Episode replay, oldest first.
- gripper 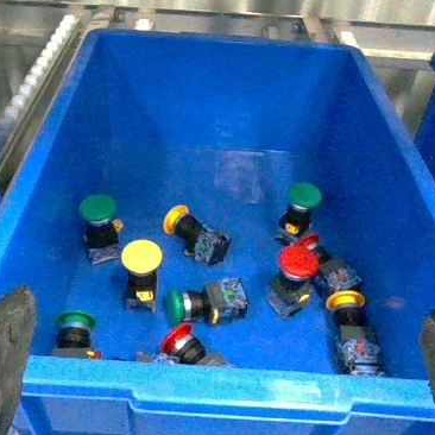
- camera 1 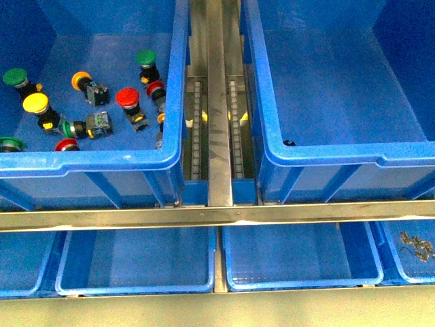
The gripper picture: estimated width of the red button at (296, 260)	4.1 cm
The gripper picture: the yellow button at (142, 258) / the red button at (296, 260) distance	15.2 cm
